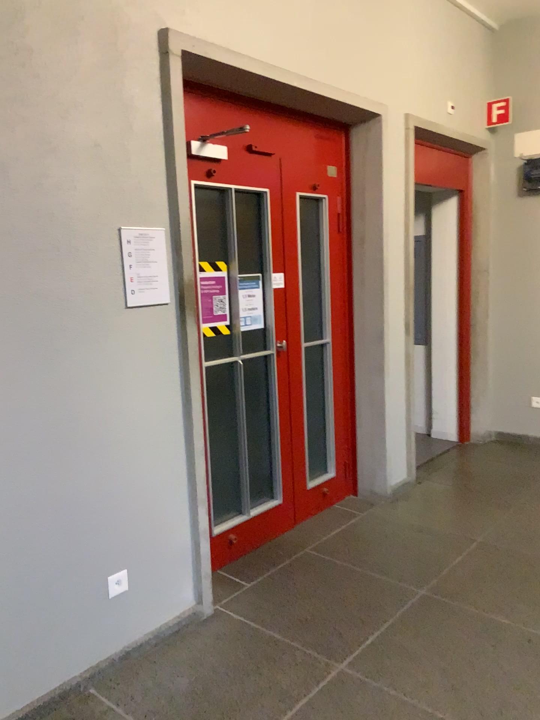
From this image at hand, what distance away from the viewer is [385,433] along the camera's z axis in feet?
12.5

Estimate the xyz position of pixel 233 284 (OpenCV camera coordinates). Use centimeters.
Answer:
(-18, -35, 311)

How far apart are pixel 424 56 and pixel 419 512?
2.93m

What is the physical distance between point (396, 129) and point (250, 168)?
45.3 inches

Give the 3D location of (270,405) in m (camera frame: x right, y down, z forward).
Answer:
(0.01, 0.29, 3.31)

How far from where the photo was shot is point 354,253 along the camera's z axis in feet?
12.1

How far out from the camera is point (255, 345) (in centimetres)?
317

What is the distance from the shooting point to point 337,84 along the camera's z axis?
313 centimetres

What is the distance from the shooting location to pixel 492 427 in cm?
494

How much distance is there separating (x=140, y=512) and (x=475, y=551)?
1.82 meters

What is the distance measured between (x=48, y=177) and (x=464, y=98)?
346cm

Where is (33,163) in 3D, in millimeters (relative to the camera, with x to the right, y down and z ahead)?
(-774, -622, 1959)

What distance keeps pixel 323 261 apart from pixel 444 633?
7.10ft

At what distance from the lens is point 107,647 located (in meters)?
2.31

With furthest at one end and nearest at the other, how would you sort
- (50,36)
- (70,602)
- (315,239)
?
(315,239)
(70,602)
(50,36)

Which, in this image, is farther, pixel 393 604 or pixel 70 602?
pixel 393 604

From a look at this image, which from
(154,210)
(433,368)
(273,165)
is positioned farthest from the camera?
(433,368)

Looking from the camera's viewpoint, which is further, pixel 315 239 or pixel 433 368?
pixel 433 368

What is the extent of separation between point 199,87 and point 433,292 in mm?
2823

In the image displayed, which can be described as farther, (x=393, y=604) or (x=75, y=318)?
(x=393, y=604)

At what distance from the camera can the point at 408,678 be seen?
7.23ft

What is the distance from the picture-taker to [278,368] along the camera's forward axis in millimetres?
3314

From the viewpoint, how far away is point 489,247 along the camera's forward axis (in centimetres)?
482
